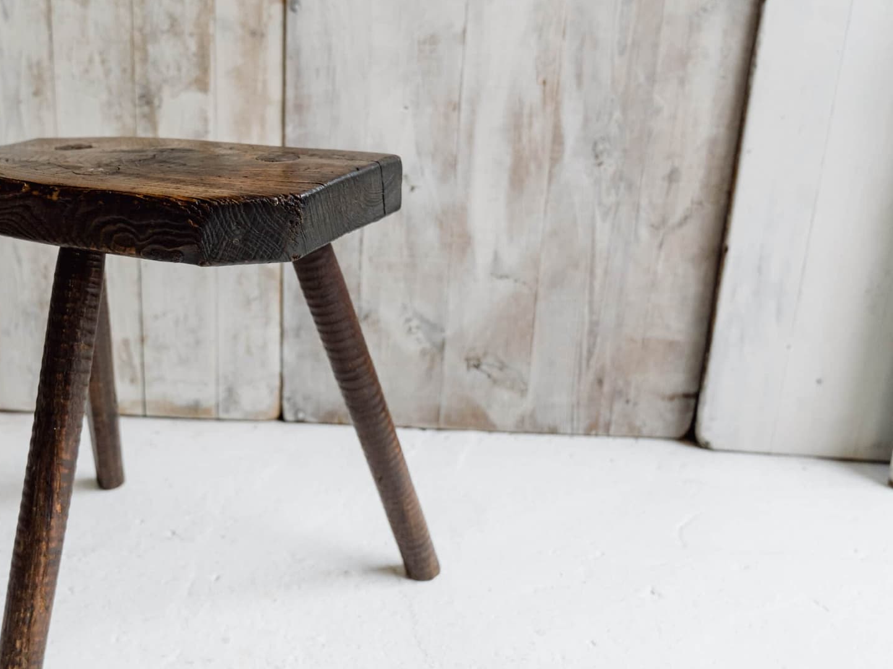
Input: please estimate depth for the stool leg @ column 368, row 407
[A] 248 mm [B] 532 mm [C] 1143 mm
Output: [C] 1143 mm
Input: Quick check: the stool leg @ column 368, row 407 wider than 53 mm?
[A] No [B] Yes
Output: [A] No
